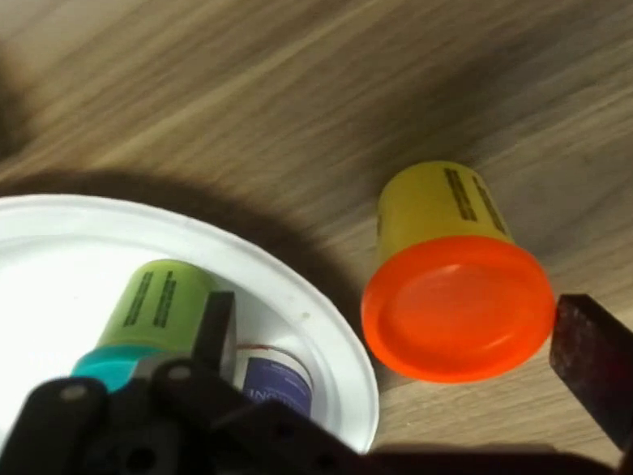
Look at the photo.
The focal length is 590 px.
Is the orange lid at pixel x=455, y=310 nearer than 4.1 in to the camera or not? Answer: nope
Pixel x=592, y=81 or pixel x=553, y=399: which one is farther away from the camera? Answer in a sentence. Answer: Comparing pixel x=592, y=81 with pixel x=553, y=399, the object at greater depth is pixel x=553, y=399.
How far from the camera would you say pixel x=589, y=171 is in inches? Answer in a sentence. Answer: Pixel x=589, y=171 has a depth from the camera of 7.8 in.
Is pixel x=595, y=174 less than 10 in away from where the picture was taken? Answer: yep
Is pixel x=514, y=207 further back in the scene than pixel x=313, y=30? Answer: yep
Please report the distance between the lens and pixel x=207, y=113. [inches] Answer in a sentence. Answer: The z-distance from the camera to pixel x=207, y=113 is 7.4 in.
